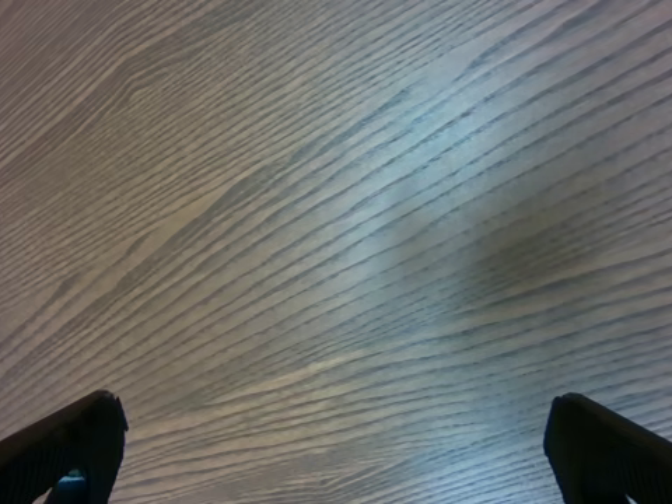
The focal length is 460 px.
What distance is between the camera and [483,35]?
22.3cm

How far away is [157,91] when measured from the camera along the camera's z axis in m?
0.28

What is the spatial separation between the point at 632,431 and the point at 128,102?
308 millimetres

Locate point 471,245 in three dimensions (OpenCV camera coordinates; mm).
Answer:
(72, -3, 241)

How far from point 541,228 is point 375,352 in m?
0.11

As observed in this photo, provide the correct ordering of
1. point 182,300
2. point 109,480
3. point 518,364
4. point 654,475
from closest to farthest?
point 654,475 → point 109,480 → point 518,364 → point 182,300

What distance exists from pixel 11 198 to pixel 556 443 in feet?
1.25

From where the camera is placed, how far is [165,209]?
0.962 feet

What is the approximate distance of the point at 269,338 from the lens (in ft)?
0.94

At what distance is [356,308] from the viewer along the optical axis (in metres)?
0.27

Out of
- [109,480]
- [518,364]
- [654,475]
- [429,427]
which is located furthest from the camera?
[429,427]

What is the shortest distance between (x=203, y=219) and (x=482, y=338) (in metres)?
0.18

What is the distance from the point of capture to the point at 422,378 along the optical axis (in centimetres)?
26.1

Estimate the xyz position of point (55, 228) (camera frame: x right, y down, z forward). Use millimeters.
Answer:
(-202, -17, 324)

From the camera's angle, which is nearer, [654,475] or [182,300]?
[654,475]

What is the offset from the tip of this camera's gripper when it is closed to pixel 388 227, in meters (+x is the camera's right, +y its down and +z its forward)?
(0.030, -0.048, 0.157)

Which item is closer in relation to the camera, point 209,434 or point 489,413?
point 489,413

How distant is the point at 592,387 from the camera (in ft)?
0.77

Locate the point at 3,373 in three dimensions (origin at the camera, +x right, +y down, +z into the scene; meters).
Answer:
(-0.269, 0.098, 0.364)

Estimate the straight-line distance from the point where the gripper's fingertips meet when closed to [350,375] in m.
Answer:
0.18

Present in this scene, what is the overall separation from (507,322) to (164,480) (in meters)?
0.27

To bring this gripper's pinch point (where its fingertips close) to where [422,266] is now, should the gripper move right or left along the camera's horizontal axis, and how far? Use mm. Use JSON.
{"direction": "right", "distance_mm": 48}

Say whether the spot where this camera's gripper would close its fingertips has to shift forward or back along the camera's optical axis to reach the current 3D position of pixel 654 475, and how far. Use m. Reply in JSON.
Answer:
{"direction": "back", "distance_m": 0.030}

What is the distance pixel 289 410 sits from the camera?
29.0cm

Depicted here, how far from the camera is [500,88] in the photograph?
8.84 inches

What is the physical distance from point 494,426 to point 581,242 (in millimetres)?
110

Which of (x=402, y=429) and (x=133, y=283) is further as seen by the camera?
(x=133, y=283)
